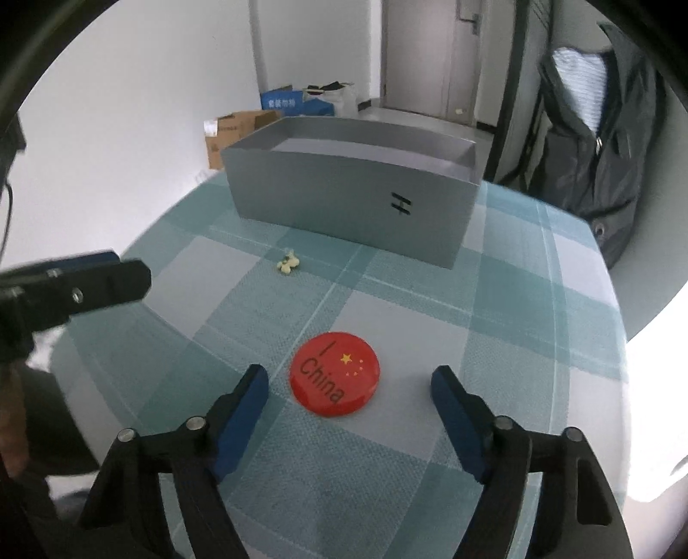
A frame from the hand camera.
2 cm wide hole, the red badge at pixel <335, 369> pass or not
no
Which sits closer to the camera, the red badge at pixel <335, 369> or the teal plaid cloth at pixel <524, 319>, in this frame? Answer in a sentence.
The red badge is closer to the camera.
